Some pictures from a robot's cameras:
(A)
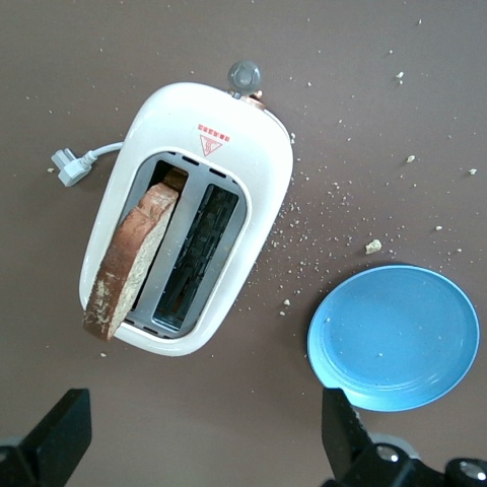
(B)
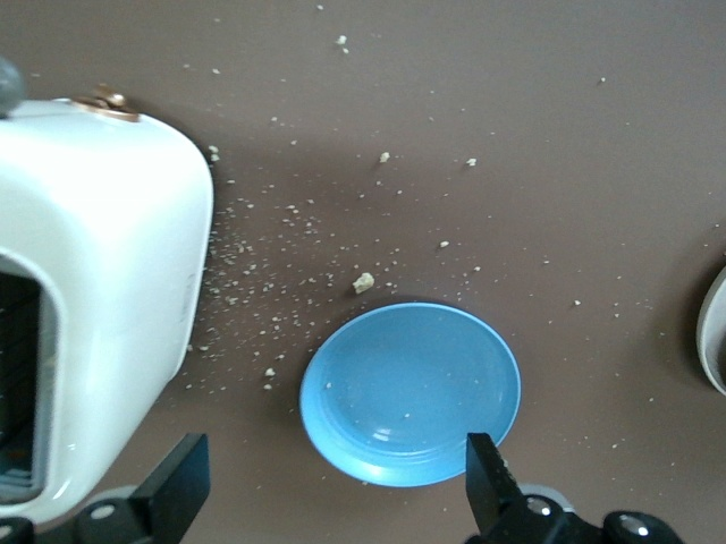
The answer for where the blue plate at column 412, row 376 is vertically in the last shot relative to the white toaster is down.
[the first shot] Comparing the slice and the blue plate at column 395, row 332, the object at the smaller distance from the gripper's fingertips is the slice.
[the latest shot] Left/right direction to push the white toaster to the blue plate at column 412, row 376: right.
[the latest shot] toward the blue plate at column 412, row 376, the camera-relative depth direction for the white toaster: farther
